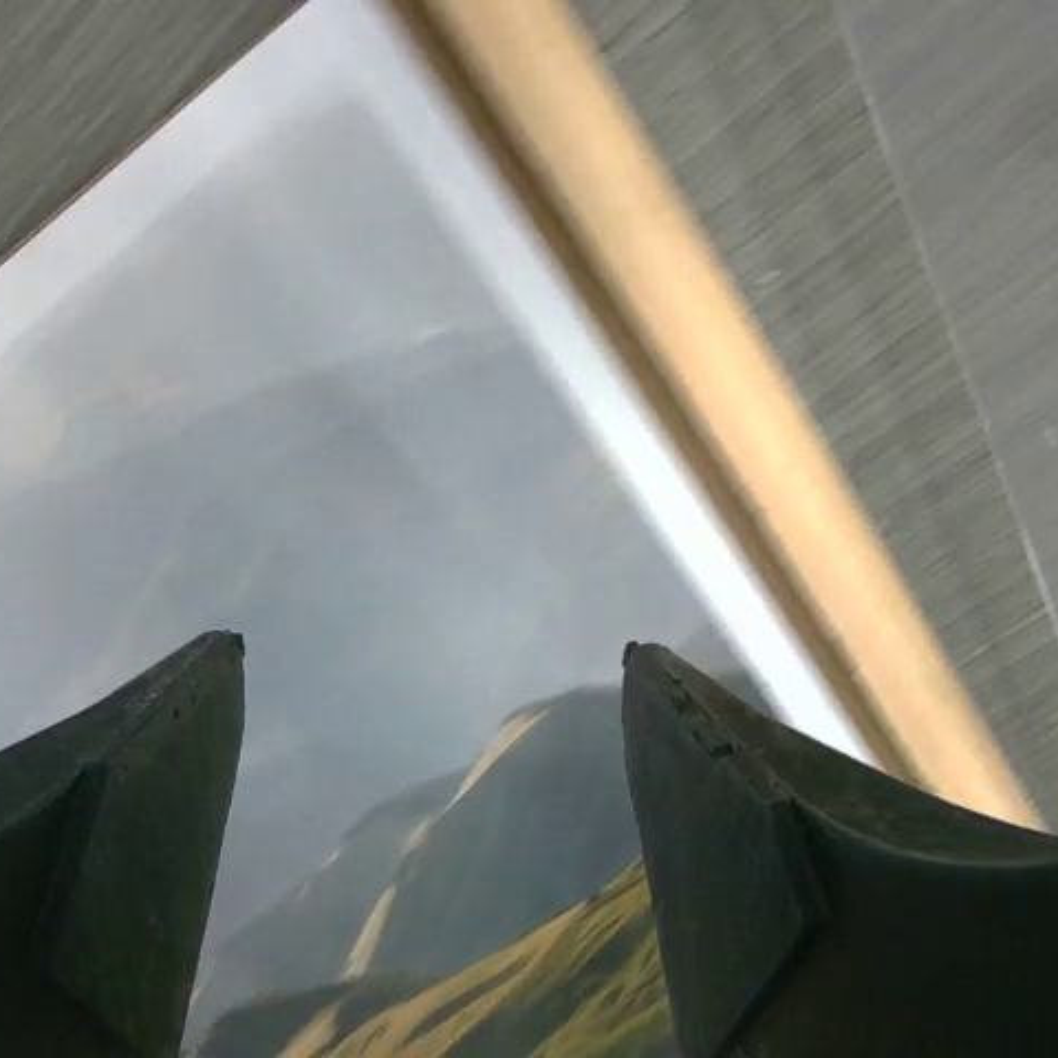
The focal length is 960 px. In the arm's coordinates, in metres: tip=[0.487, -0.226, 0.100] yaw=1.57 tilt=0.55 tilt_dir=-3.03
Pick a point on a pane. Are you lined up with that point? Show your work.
Pane: at (234, 424)
Going straight down, the gripper lands at: (455, 515)
Gap right in the picture: about -0.049 m
Gap up in the picture: about 0.020 m
Picture right, in the arm's axes = (cos(yaw), sin(yaw)) = (cos(1.57), sin(1.57)) = (0.001, 1.000)
Picture up, in the arm's axes = (-sin(yaw), cos(yaw)) = (-1.000, 0.001)
Move = gap right * picture right + gap up * picture up = -0.049 * (0.001, 1.000) + 0.020 * (-1.000, 0.001) = (-0.020, -0.049) m
Target = tip + move = (0.487, -0.226) + (-0.020, -0.049) = (0.467, -0.275) m
Distance to move = sqrt((-0.020)^2 + (-0.049)^2) = 0.053 m
Lined up (within 0.02 m)? 0.053 >= 0.02, so no
